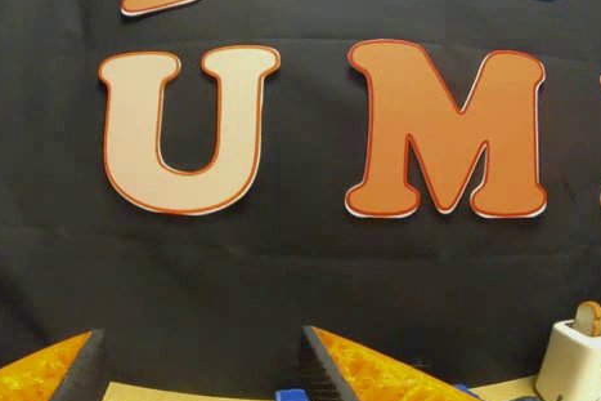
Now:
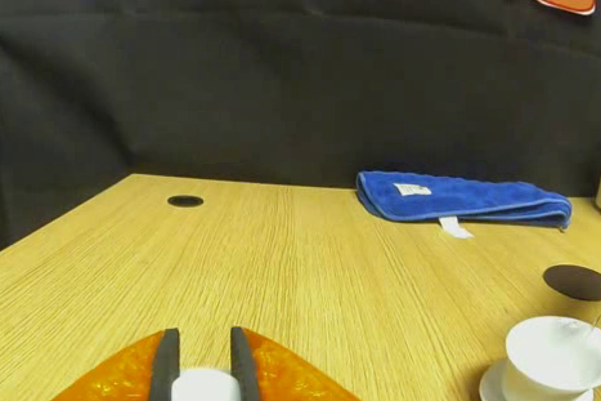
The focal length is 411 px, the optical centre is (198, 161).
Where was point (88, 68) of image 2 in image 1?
[20, 277]
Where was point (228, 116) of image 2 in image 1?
[149, 337]
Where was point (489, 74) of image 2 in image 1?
[421, 293]
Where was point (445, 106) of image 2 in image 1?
[370, 329]
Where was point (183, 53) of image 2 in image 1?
[108, 274]
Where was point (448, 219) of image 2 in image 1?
out of view
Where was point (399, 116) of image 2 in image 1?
hidden
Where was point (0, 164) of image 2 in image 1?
out of view
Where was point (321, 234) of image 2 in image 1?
out of view
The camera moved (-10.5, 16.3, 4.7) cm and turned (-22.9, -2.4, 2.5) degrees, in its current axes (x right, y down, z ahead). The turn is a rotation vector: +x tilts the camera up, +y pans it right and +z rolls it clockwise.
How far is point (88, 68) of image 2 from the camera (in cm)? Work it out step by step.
Same point in image 1: (20, 277)
Lens distortion: too large to triangulate
Depth ≈ 74.1 cm
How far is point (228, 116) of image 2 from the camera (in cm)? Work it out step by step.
Same point in image 1: (149, 337)
Lens distortion: too large to triangulate
Depth ≈ 74.1 cm
